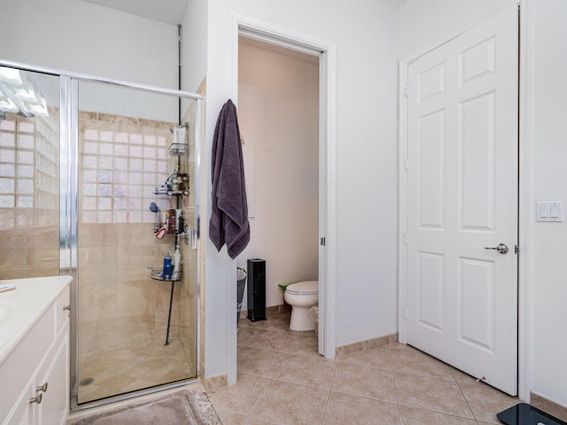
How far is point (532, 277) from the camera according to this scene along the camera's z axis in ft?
5.92

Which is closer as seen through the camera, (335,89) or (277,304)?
(335,89)

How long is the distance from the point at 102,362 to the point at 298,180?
2.45 meters

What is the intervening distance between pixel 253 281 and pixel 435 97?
2203 millimetres

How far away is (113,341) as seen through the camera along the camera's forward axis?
1.93 m

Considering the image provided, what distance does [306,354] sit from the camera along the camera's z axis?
7.83ft

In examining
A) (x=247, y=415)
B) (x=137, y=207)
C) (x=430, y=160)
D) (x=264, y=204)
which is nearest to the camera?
(x=247, y=415)

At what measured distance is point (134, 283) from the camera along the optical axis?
203cm

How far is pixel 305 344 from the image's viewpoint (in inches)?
101

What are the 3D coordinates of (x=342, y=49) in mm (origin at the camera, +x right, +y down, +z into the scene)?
(443, -1240, 2403)

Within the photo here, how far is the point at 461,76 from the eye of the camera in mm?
2178

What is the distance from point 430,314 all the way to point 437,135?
1321 mm

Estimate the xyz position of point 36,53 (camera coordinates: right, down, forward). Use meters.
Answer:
(-1.89, -1.22, 2.34)

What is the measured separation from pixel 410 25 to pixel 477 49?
71 cm

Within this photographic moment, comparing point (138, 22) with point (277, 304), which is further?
point (277, 304)

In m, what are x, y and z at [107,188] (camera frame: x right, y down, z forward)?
(-1.09, -0.15, 1.91)

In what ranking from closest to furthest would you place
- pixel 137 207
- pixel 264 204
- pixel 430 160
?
1. pixel 137 207
2. pixel 430 160
3. pixel 264 204

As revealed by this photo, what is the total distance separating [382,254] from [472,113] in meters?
1.18

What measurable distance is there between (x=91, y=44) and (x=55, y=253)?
1834mm

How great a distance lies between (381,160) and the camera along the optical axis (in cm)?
258

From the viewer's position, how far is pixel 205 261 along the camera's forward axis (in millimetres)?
1932

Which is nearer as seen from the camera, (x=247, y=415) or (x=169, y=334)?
(x=247, y=415)

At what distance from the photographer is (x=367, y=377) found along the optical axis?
2077mm
